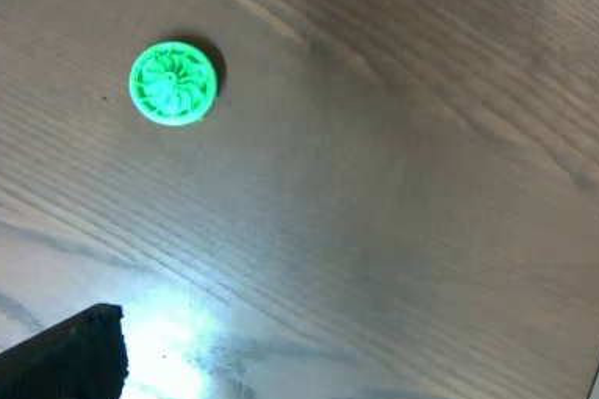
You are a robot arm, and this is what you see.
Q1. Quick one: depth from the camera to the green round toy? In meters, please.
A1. 0.314

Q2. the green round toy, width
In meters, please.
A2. 0.051

